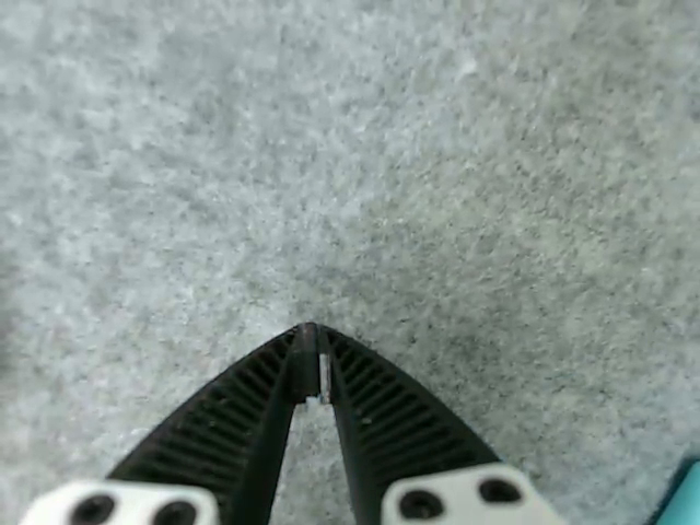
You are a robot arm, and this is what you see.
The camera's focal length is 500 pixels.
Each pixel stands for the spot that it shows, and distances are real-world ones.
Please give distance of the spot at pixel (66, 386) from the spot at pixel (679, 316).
roughly 6.7 inches
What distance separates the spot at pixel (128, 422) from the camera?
roughly 5.4 inches
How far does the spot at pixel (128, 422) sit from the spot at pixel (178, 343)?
roughly 1.1 inches
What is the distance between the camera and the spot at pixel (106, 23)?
roughly 4.5 inches
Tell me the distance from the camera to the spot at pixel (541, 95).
roughly 5.0 inches
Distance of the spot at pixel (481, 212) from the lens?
roughly 5.2 inches
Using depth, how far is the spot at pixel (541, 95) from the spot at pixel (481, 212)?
roughly 1.3 inches
